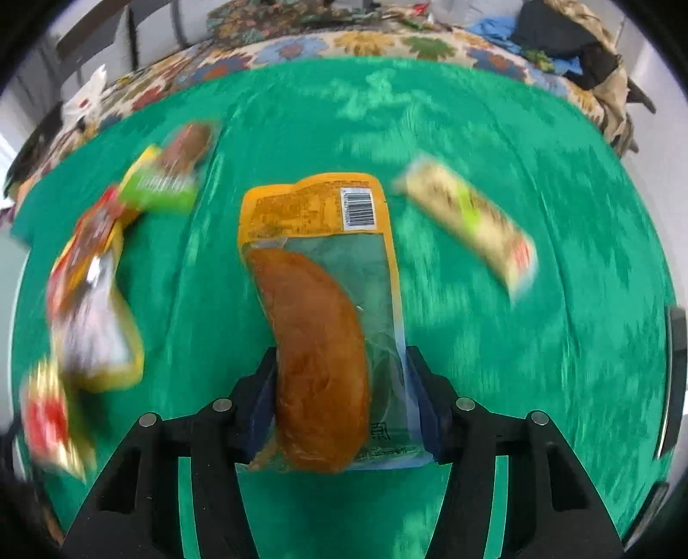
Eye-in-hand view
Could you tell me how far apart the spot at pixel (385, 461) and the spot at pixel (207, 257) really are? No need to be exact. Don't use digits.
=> One hundred forty-five millimetres
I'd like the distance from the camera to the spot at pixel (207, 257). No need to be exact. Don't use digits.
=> One hundred forty-nine millimetres
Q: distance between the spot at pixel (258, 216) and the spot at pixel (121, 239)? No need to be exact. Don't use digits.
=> One hundred six millimetres
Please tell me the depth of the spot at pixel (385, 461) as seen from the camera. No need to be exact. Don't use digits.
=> Eighty-eight millimetres
